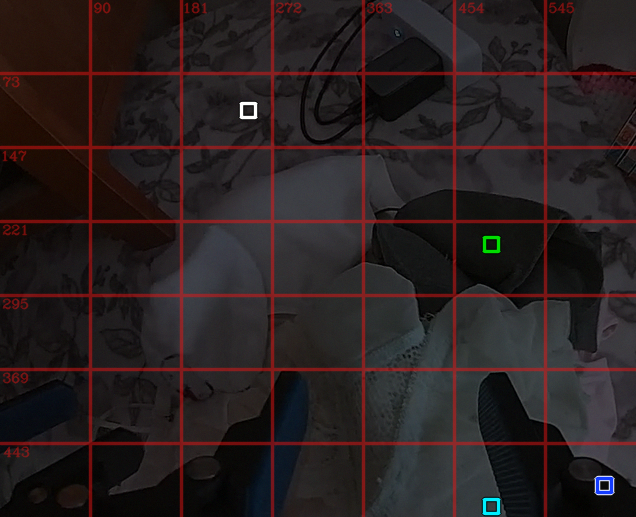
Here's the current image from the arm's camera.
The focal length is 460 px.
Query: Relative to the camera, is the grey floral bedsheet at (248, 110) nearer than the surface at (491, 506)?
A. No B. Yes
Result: A
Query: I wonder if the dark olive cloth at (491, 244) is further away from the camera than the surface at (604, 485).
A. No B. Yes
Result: B
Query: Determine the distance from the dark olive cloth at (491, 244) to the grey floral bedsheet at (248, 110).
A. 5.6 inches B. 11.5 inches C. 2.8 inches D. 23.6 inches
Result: B
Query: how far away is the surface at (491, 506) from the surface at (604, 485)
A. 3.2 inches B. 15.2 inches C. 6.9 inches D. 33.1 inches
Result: A
